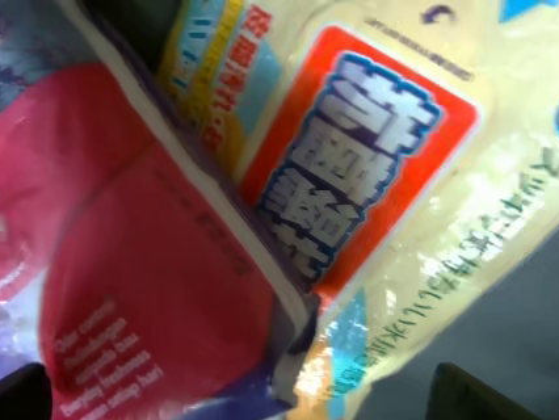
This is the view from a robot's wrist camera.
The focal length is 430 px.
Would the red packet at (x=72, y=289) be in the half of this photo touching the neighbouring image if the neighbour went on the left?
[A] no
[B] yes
[B] yes
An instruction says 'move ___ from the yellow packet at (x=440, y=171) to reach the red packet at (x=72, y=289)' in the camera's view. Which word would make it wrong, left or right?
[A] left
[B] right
[B] right
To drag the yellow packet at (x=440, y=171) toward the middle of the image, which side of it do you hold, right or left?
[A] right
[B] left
[B] left
